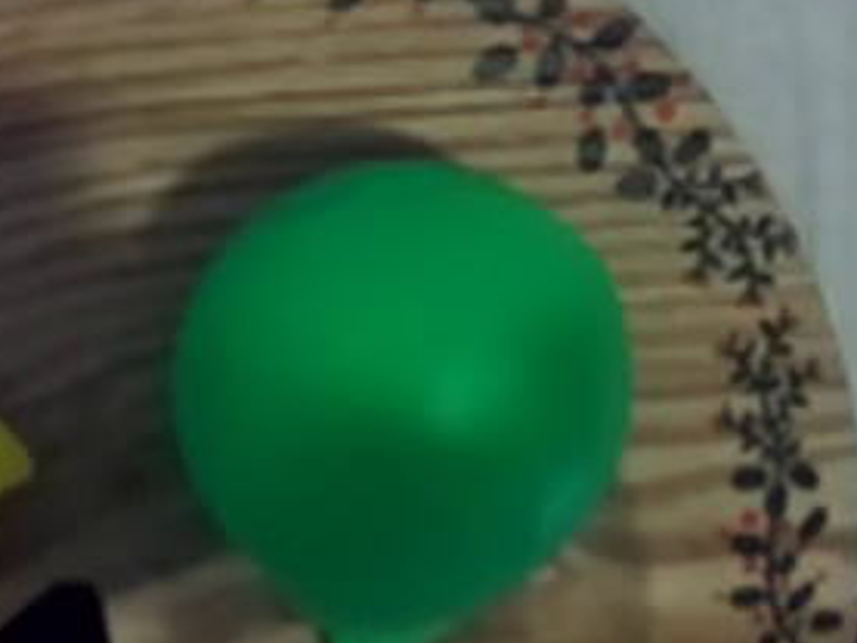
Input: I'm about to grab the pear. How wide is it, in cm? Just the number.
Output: 7.1
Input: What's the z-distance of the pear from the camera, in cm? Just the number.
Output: 16.9
